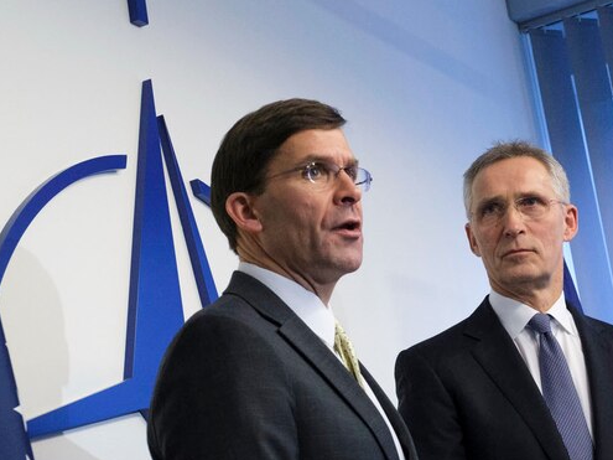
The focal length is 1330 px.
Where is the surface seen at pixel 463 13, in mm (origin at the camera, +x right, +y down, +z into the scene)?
(550, -757, 4652)

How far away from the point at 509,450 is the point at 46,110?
1.16 meters

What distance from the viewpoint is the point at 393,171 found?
13.0 ft

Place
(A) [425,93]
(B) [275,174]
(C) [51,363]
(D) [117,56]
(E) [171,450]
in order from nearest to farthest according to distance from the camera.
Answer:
(E) [171,450]
(B) [275,174]
(C) [51,363]
(D) [117,56]
(A) [425,93]

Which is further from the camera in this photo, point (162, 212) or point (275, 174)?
point (162, 212)

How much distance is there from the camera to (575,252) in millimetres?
4556

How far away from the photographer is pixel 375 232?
12.3 ft

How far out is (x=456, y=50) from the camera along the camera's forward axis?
453cm

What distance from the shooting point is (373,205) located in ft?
12.4

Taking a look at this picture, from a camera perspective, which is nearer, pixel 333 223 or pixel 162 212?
pixel 333 223

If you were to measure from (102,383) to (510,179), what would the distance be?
960 mm

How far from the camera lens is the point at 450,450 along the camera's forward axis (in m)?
2.53

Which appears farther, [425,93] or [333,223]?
[425,93]

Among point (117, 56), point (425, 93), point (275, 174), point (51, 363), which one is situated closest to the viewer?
point (275, 174)

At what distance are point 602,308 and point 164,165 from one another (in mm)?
1987

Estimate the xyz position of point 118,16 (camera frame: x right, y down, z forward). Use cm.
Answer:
(-42, -48, 307)

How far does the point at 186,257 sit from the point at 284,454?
1.39 metres

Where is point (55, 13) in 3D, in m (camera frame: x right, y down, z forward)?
(-0.52, -0.45, 2.89)

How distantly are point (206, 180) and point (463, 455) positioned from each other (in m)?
1.01

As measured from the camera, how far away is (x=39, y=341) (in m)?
2.55

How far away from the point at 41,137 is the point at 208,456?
1.23 metres

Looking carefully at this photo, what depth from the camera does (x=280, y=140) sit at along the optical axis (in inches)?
80.8

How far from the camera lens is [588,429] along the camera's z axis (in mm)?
2558
